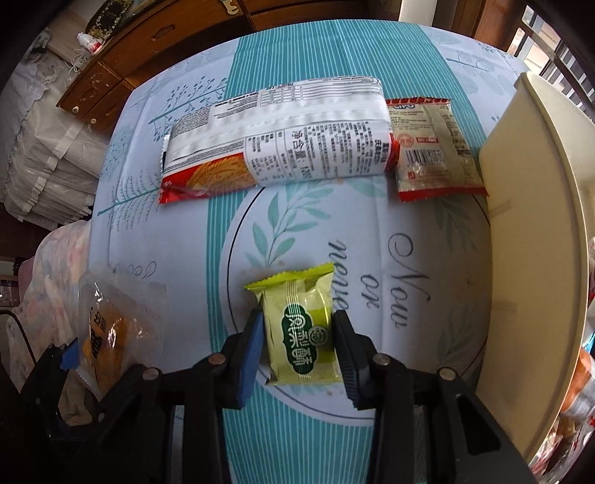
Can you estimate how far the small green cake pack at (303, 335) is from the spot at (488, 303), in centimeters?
roughly 13.0 cm
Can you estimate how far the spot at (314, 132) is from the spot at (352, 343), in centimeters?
roughly 10.3 cm
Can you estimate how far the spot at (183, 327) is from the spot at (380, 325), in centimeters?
roughly 14.3 cm
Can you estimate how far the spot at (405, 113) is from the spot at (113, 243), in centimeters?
roughly 28.7 cm
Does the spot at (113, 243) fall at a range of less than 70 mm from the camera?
no
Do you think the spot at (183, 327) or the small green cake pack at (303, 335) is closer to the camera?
the small green cake pack at (303, 335)
